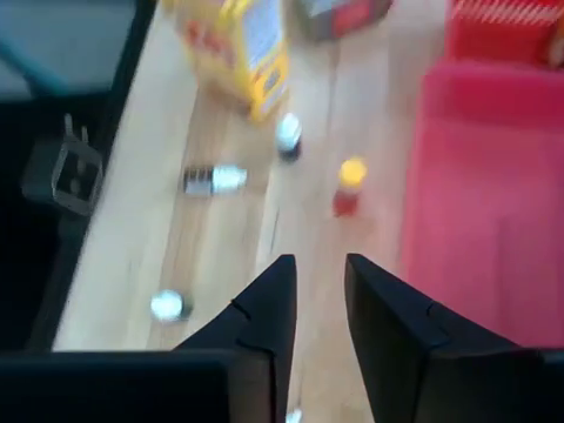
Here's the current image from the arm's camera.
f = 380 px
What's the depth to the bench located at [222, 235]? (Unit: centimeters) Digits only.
30.4
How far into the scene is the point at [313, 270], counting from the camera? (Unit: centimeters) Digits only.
28.9
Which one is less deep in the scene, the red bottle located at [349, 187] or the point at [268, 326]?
point at [268, 326]
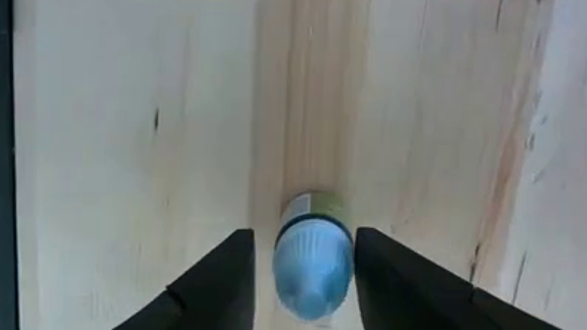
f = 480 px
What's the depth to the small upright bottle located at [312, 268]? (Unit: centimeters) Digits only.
9.8
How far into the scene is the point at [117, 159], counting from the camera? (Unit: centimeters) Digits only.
13.5
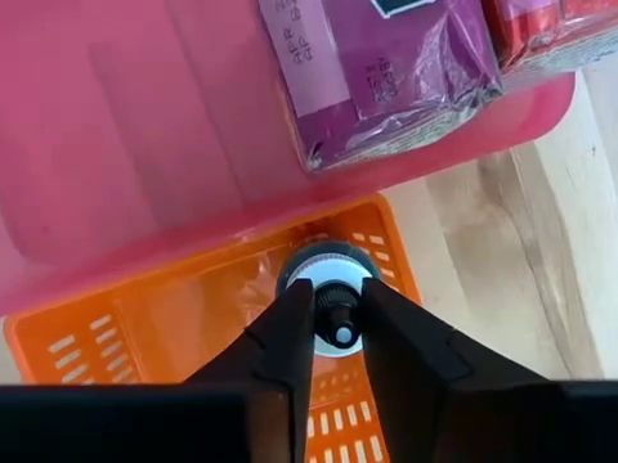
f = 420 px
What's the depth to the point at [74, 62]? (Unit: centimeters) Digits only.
19.7
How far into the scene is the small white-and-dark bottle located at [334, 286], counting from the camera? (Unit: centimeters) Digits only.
10.6
